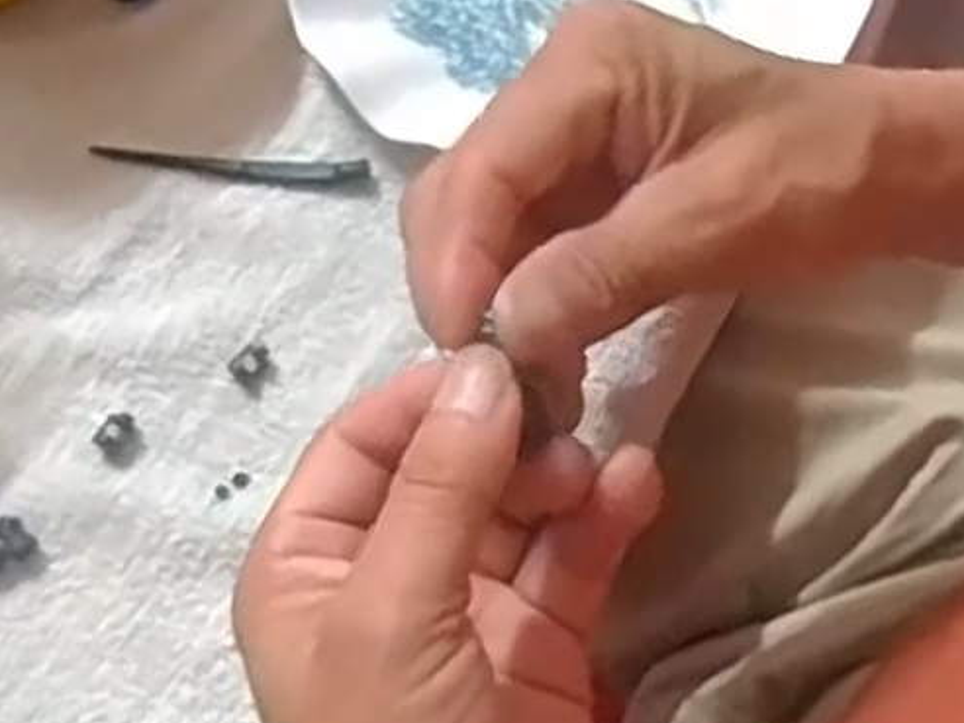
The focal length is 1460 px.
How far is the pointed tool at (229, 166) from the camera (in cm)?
46.5
